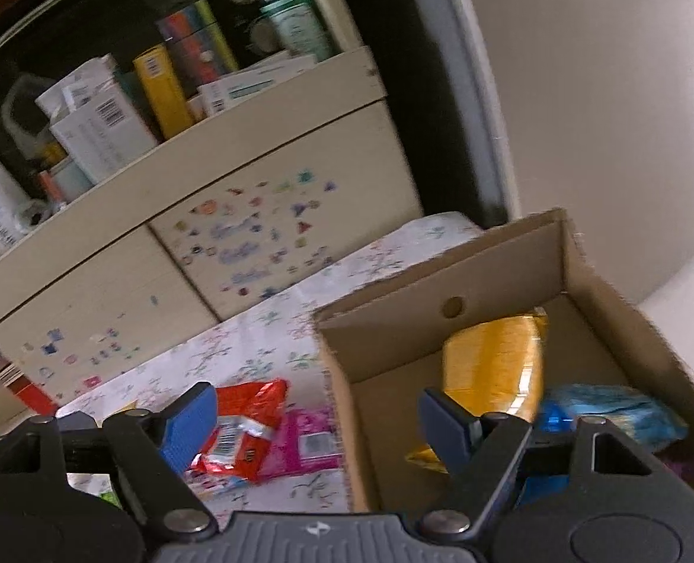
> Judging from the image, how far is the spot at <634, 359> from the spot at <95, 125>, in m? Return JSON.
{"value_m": 0.461}
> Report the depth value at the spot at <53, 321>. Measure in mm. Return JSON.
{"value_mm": 416}
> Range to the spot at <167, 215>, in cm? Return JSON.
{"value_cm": 40.3}
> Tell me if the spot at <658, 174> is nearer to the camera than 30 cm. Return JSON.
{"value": false}
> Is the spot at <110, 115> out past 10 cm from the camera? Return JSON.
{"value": true}
